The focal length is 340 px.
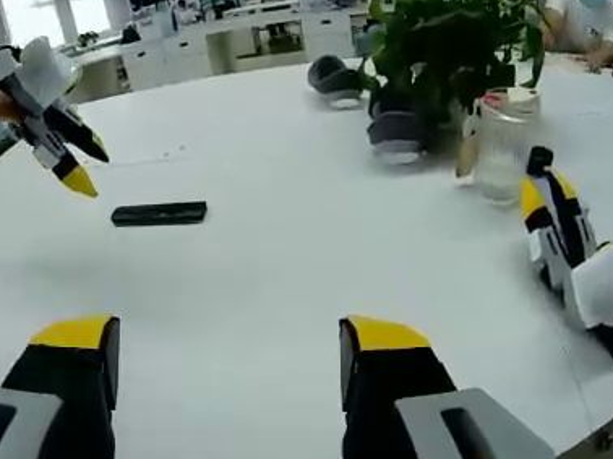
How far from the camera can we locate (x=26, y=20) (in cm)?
322.5

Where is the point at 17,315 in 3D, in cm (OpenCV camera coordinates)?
(-35.0, 13.2, 31.1)

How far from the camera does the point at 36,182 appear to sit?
58.5 cm

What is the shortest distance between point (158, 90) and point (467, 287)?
113.3cm

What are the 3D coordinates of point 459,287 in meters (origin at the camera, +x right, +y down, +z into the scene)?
(0.162, 0.066, 0.333)

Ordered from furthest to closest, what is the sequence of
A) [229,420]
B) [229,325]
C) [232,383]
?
[229,325] → [232,383] → [229,420]

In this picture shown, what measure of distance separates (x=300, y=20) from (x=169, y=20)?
4.086ft

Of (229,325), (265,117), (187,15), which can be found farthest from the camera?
(187,15)

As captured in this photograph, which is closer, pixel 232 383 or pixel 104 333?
pixel 104 333

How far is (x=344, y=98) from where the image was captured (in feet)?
2.42

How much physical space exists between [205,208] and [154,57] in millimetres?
2682

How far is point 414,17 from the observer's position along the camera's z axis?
448 millimetres

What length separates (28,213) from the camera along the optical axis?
0.49m

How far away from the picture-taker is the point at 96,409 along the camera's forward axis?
6.1cm

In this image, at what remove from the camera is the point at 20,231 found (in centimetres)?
44.9

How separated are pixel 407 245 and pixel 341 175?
17.3cm

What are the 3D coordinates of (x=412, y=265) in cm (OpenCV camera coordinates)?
(11.8, 4.2, 36.6)

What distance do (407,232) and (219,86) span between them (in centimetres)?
80.4

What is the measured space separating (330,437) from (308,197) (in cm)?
32.1

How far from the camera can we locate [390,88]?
0.55 meters

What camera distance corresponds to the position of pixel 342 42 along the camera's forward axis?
8.020ft

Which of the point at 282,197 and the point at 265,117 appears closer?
the point at 282,197
